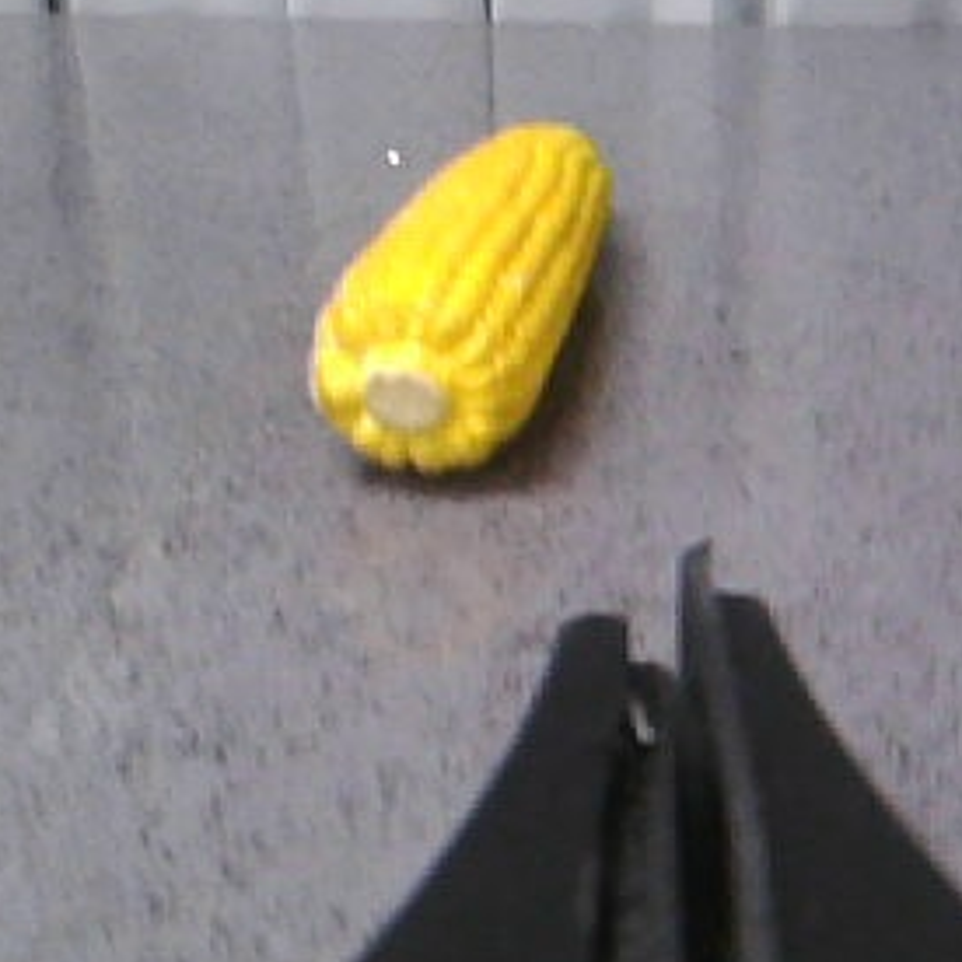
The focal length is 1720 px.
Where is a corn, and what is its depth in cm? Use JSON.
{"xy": [449, 316], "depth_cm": 36.1}
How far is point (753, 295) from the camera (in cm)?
47.7
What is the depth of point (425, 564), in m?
0.346
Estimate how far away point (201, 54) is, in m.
0.720
